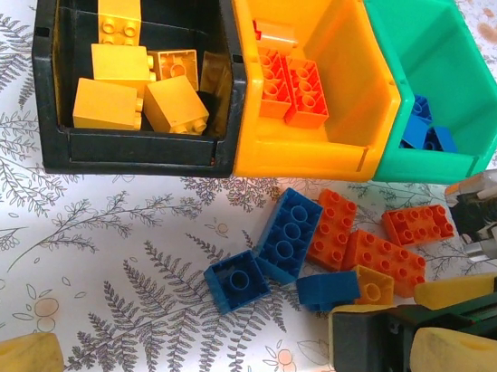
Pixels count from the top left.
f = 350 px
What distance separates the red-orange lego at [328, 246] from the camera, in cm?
27.2 centimeters
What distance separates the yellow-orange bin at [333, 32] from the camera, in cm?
31.8 centimeters
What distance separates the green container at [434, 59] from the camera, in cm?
35.6 centimeters
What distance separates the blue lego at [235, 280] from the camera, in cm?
23.4 centimeters
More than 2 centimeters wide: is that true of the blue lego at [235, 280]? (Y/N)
Y
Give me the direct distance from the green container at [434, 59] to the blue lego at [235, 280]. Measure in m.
0.314 meters
